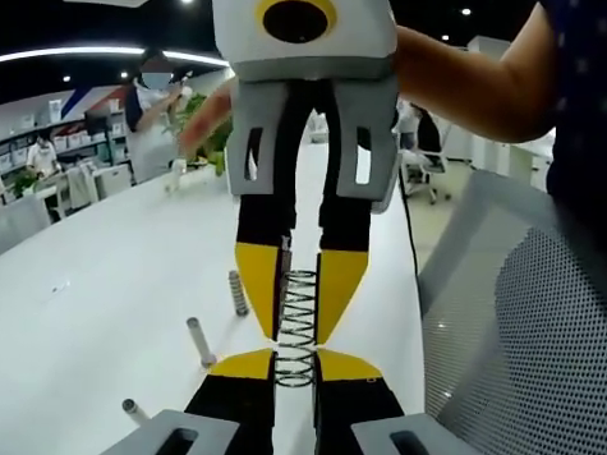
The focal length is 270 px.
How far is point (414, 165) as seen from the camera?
11.315 ft

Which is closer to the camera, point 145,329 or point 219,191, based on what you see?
point 145,329

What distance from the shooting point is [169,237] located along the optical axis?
1.745 ft

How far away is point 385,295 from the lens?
1.037 feet

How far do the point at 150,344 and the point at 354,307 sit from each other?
0.24 metres

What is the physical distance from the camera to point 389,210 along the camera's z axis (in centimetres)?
57.7

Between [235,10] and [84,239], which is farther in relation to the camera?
[84,239]

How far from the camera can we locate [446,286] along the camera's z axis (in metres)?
0.29

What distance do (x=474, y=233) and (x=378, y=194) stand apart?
8.96 inches

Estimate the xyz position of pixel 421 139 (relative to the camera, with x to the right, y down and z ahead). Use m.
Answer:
(1.595, -1.181, 3.281)

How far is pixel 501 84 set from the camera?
196 millimetres

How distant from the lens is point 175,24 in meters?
2.85

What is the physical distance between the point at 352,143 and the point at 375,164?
14 mm

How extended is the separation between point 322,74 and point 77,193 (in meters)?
2.83

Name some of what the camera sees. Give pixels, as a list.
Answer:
- spring (299, 327)

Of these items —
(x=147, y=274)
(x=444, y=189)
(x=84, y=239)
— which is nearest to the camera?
(x=147, y=274)

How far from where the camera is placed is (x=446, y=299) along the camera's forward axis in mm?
277

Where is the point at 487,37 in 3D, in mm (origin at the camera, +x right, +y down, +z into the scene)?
(3463, -3534, 3209)
